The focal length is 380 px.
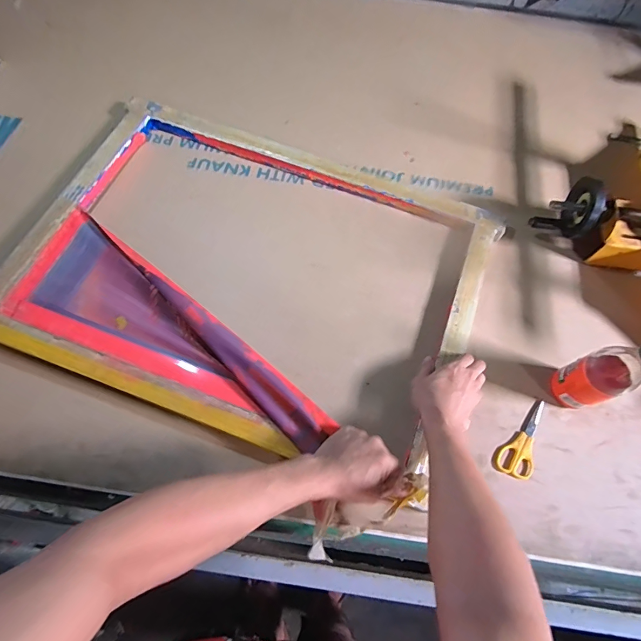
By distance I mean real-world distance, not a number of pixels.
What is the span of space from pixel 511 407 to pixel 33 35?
1.367m

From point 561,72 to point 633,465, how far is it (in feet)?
2.889

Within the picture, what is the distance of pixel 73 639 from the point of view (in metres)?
0.251

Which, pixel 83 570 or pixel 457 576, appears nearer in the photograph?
pixel 83 570

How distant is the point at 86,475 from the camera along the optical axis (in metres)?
0.520

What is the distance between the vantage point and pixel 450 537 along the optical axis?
1.155 ft

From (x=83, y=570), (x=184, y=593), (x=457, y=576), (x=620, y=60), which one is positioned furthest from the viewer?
(x=184, y=593)

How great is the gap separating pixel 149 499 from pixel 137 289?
352 millimetres

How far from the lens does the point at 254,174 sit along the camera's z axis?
76.9cm

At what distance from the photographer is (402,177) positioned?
77.4 cm

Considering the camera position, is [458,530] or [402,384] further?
[402,384]

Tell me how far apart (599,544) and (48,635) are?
2.055 ft

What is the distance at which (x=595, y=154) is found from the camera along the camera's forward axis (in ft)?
2.688

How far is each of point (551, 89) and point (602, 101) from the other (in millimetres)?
114

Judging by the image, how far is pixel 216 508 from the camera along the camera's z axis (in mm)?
368

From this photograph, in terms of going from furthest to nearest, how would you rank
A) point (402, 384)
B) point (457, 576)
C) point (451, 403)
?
point (402, 384) > point (451, 403) > point (457, 576)

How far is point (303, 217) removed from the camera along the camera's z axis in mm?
788

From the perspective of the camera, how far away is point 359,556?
538mm

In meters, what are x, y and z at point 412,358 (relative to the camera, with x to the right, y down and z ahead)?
(0.148, 0.063, 0.603)

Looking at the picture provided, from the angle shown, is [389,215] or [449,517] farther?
[389,215]

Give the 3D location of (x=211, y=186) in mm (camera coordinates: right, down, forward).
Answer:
(-211, -258, 765)

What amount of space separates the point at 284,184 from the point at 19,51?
0.776 metres

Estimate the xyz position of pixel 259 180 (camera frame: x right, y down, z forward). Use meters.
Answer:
(-0.119, -0.270, 0.769)
